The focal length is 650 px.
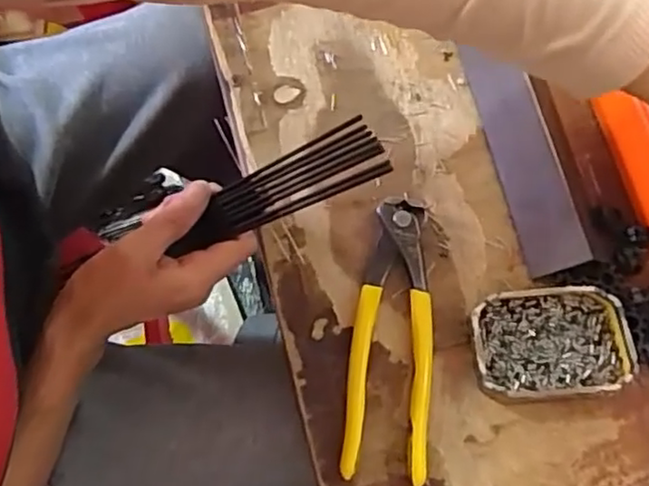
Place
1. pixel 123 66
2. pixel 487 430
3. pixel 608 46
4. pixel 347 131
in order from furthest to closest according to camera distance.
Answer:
1. pixel 123 66
2. pixel 487 430
3. pixel 347 131
4. pixel 608 46

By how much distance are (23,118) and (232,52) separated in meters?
0.202

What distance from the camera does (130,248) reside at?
38.3 centimetres

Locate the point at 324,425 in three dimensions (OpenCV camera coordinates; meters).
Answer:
(0.000, 0.104, 0.374)

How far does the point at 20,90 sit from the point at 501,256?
1.325ft

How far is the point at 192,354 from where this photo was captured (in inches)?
18.96

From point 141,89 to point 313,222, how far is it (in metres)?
0.211

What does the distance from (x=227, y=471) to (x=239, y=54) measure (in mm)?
285

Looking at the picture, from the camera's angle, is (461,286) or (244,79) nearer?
(461,286)

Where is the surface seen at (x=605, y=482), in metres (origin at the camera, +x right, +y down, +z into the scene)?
(0.156, 0.134, 0.370)

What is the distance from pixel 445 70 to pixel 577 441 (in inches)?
10.02

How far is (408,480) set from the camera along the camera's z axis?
36.9 cm

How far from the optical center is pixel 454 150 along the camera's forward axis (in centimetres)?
43.7

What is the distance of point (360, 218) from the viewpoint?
42.0 cm

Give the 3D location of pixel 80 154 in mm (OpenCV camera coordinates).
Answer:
(-207, -75, 542)

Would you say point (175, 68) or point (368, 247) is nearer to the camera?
point (368, 247)

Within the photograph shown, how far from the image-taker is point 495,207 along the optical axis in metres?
0.424

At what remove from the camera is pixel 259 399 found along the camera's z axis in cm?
42.6

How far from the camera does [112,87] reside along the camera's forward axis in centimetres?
52.1

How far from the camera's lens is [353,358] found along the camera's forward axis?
1.260 feet

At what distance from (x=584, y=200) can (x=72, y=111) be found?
39.6cm

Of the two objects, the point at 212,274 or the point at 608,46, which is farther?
the point at 212,274

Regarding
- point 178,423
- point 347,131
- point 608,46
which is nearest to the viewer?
point 608,46
